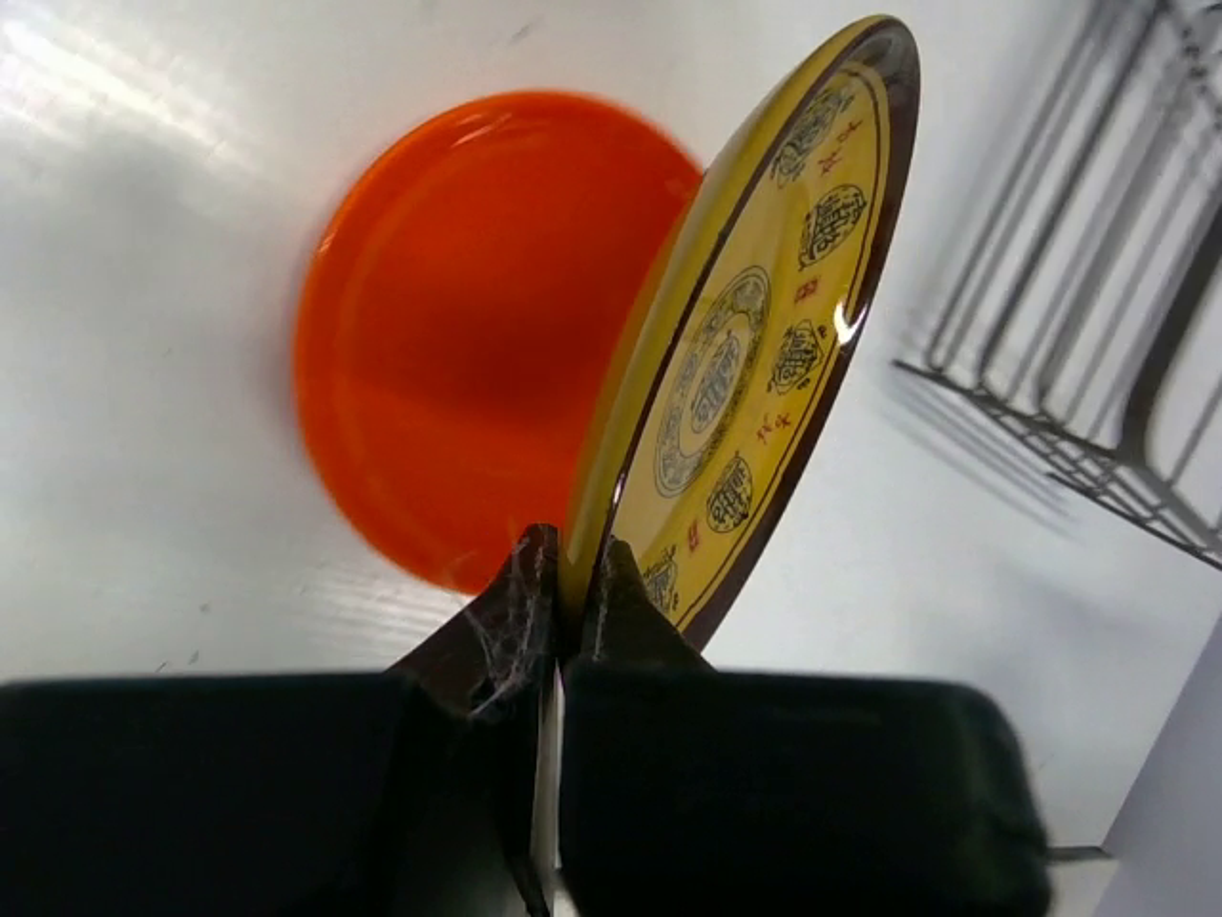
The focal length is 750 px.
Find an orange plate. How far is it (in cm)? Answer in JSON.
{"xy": [482, 262], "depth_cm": 21.2}
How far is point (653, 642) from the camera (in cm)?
8.9
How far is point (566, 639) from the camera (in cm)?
9.1
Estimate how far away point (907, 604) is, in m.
0.396
